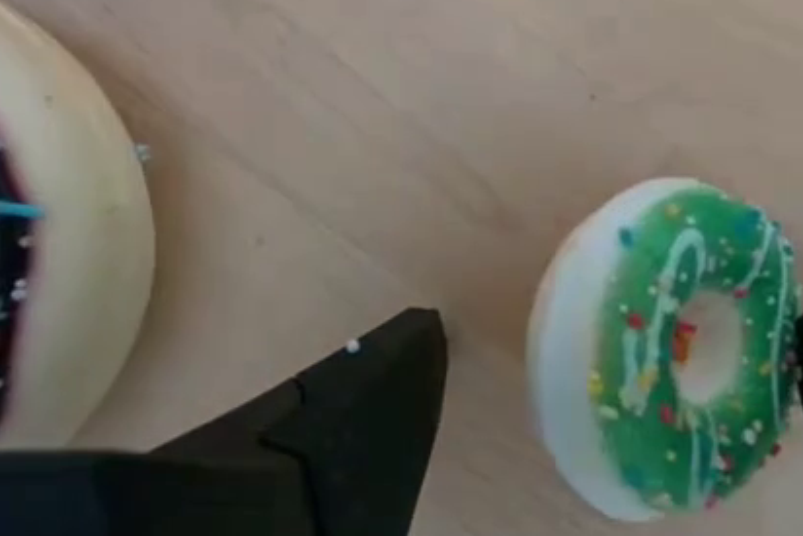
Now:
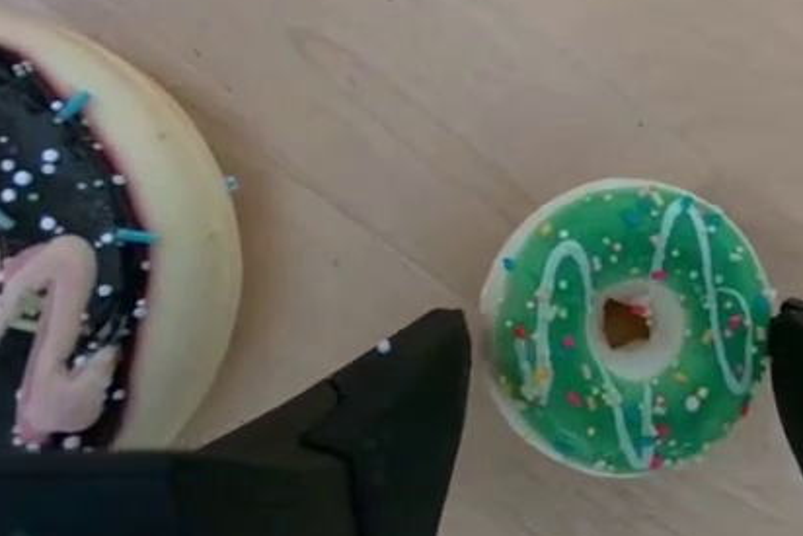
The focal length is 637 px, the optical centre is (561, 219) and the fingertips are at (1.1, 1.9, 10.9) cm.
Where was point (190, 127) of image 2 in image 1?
[92, 89]
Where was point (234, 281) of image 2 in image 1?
[145, 262]
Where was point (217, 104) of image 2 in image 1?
[128, 65]
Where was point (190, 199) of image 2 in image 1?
[84, 169]
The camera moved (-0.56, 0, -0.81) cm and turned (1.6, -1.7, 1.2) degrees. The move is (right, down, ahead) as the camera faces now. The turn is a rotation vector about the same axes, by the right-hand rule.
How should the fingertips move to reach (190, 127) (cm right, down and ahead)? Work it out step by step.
Match in image 1: (92, 89)
Lens distortion: small
Corrected for the turn = (92, 89) rotated by (-1.6, 1.7, -1.2) degrees = (120, 119)
Shift in x = 120 - 190 = -70 px
Pixels from centre = 120 - 561 = -441 px
Depth = (focal length · move right - pixels from centre · move ahead) / shift = (637 · (-0.56) - (-441) · (-0.81)) / (-70) = (-356.72 - 357.21) / (-70) = -713.93 / (-70) = 10.2 cm
Right of the camera = (x - centre x) · depth / focal length = (190 - 561) · 10.2 / 637 = -5.9 cm
Down from the camera = (y - centre y) · depth / focal length = (127 - 219) · 10.2 / 637 = -1.5 cm
From the fingertips = (right, down, depth) - fingertips = (-5.9, -1.5, 10.2) - (1.1, 1.9, 10.9) = (-7.0, -3.4, -0.7) cm
Is that point where the fingertips would close? no
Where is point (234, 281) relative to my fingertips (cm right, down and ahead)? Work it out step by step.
Match in image 1: (145, 262)
Lens distortion: small
Corrected for the turn = (145, 262) rotated by (-1.6, 1.7, -1.2) degrees = (172, 287)
Shift in x = 172 - 234 = -62 px
Pixels from centre = 172 - 561 = -389 px
Depth = (focal length · move right - pixels from centre · move ahead) / shift = (637 · (-0.56) - (-389) · (-0.81)) / (-62) = (-356.72 - 315.09) / (-62) = -671.81 / (-62) = 10.8 cm
Right of the camera = (x - centre x) · depth / focal length = (234 - 561) · 10.8 / 637 = -5.5 cm
Down from the camera = (y - centre y) · depth / focal length = (281 - 219) · 10.8 / 637 = 1.1 cm
From the fingertips = (right, down, depth) - fingertips = (-5.5, 1.1, 10.8) - (1.1, 1.9, 10.9) = (-6.6, -0.8, -0.1) cm
Is that point where the fingertips would close? no
